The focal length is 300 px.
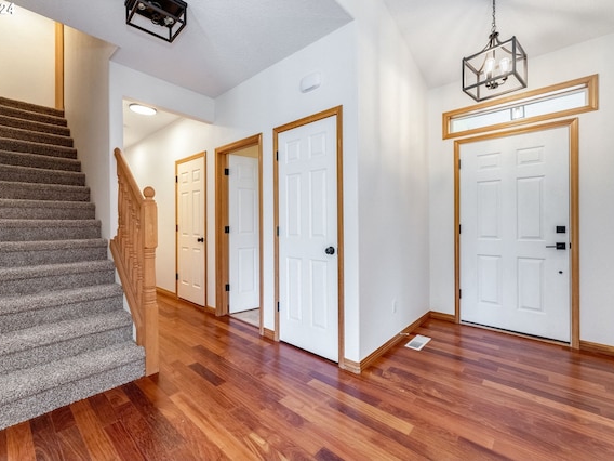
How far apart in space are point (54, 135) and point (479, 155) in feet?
16.3

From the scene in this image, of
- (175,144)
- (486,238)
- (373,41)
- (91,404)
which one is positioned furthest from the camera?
(175,144)

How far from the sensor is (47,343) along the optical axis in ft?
6.60

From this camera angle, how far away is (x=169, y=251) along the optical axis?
4.64 m

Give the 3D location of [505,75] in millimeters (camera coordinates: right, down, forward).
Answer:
(1270, -992, 1908)

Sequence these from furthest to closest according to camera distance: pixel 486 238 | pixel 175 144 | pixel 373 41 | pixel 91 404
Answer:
pixel 175 144, pixel 486 238, pixel 373 41, pixel 91 404

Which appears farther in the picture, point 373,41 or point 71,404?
point 373,41

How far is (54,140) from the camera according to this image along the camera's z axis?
373 cm

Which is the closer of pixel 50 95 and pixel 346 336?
pixel 346 336

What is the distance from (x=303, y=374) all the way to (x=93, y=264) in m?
1.98

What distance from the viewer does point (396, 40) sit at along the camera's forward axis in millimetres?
2869

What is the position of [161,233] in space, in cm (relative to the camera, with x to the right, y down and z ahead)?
(-230, 4, 482)

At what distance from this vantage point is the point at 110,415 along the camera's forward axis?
183 cm

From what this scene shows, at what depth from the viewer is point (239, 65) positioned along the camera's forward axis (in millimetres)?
2956

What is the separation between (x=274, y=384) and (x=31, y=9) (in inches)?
129

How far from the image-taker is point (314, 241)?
264 cm

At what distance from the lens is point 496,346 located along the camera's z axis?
274cm

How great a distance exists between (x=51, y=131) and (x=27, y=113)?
34 cm

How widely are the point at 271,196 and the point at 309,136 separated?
697mm

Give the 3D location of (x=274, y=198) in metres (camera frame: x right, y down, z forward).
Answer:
(-0.32, -0.31, 2.94)

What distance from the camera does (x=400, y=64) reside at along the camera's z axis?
116 inches

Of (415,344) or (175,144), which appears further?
(175,144)

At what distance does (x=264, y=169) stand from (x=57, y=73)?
4114mm
